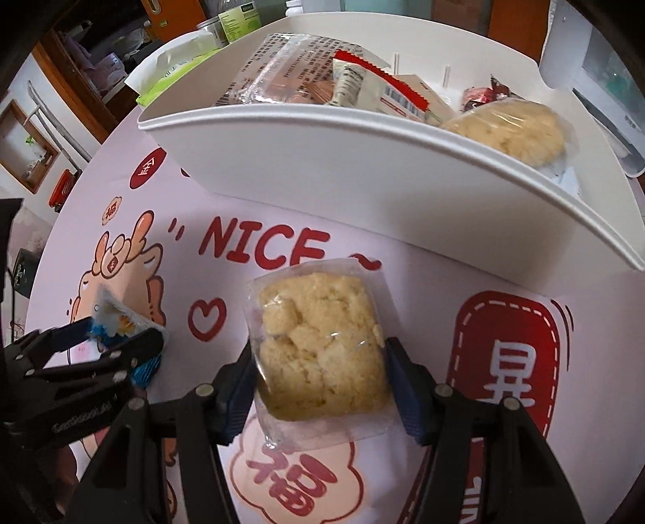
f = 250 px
Question: How far is the white plastic bin at (363, 177) from where the picture was taken?
Answer: 9.8 cm.

Question: Depth check: is point (259, 213) in front of point (367, 181) from the camera's point of view?
Answer: Nope.

Question: If I'm looking through this camera, how far away is point (461, 105)?
Answer: 18.6 cm.

Question: How much distance separates the camera from point (492, 105)?
Answer: 9.4 cm.

Question: Of the two, point (348, 106) and point (211, 363), which one is farther back?
Answer: Point (211, 363).

Question: For the log: distance between point (367, 181) and point (187, 405)?
Answer: 11.1 cm.

